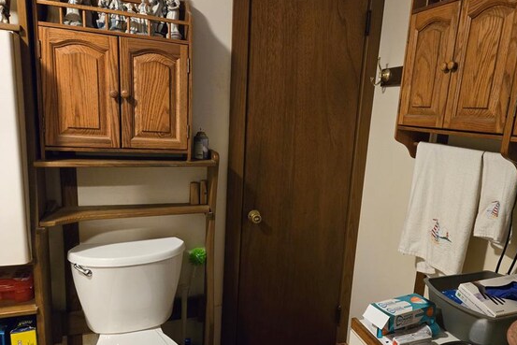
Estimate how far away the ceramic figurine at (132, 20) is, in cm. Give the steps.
Endpoints: (131, 3), (133, 33)
Real size ≈ 11.8 cm
Size in pixels = √((133 - 131)² + (33 - 3)²) = 30 px
Focal length ≈ 380 px
Depth = focal length × real size / size in pixels = 380 × 11.8 / 30 = 149.5 cm
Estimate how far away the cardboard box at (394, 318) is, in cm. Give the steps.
Endpoints: (366, 323), (433, 303)
Real size ≈ 20.5 cm
Size in pixels = √((433 - 366)² + (323 - 303)²) = 70 px
Depth = focal length × real size / size in pixels = 380 × 20.5 / 70 = 111.3 cm
